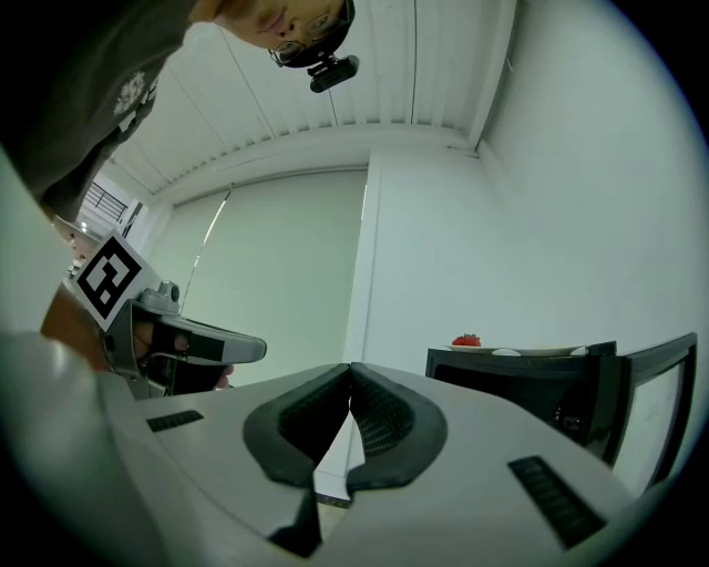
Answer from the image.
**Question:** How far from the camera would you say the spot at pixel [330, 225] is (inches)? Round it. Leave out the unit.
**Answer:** 48

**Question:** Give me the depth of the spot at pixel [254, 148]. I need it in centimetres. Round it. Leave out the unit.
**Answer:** 136

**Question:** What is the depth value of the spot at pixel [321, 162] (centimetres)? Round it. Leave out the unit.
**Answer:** 143

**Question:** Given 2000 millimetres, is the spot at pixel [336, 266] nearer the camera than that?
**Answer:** yes

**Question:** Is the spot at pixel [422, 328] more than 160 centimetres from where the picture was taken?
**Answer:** no

